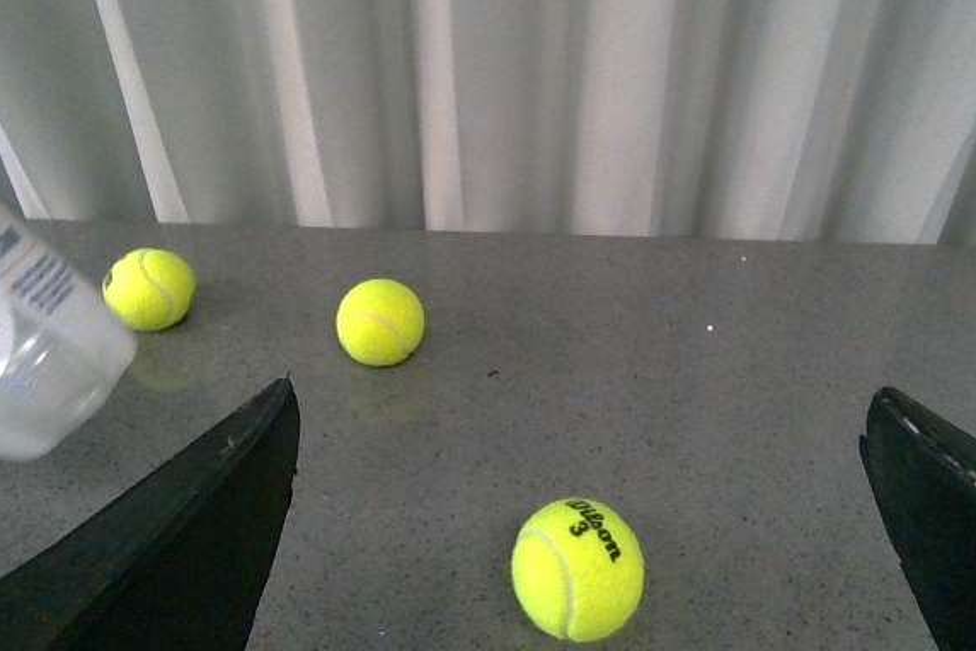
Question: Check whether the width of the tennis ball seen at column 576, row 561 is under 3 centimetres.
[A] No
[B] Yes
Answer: A

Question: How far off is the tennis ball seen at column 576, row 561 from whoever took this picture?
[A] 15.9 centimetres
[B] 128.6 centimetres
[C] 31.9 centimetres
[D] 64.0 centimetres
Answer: C

